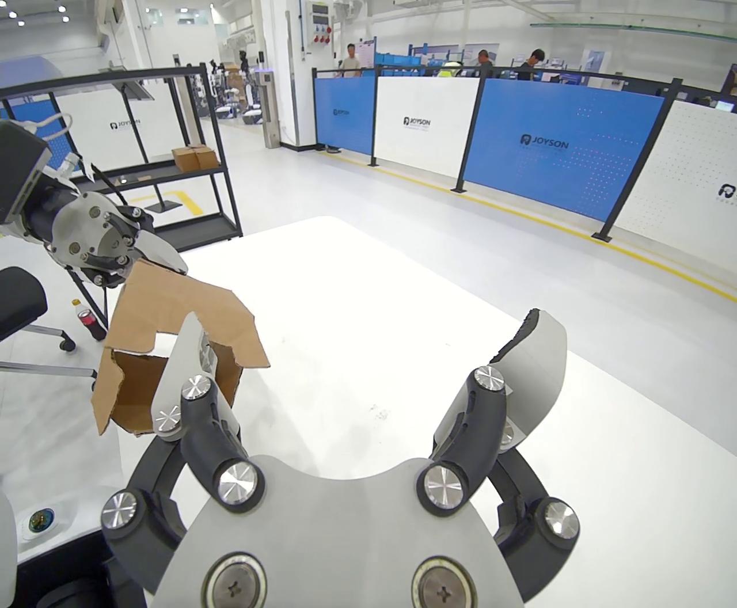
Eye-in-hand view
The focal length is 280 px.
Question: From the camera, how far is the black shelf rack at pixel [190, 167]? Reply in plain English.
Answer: 1.30 meters from the camera.

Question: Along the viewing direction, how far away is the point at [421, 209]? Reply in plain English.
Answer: Somewhere near 2.48 meters.

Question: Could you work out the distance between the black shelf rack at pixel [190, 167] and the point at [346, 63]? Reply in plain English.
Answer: It comes to 3.58 meters.

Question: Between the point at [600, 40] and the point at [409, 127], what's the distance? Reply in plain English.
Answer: I'd say 2.40 meters.

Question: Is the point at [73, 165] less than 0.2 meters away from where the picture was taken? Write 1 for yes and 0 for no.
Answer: 0

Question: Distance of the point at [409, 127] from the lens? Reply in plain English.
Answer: Estimated at 3.08 meters.

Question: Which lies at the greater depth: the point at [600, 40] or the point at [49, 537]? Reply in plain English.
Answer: The point at [600, 40] lies farther out.

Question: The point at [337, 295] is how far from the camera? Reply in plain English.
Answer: Around 0.55 meters.

